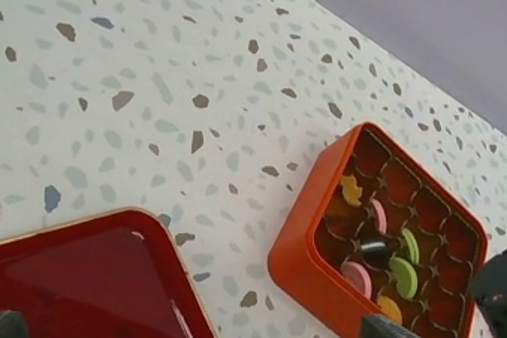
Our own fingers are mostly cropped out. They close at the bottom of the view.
How far off is the tray near 322,235 from the hand's fingertips?
[A] 6.1 cm
[B] 36.7 cm
[C] 11.1 cm
[D] 20.2 cm
=> [B] 36.7 cm
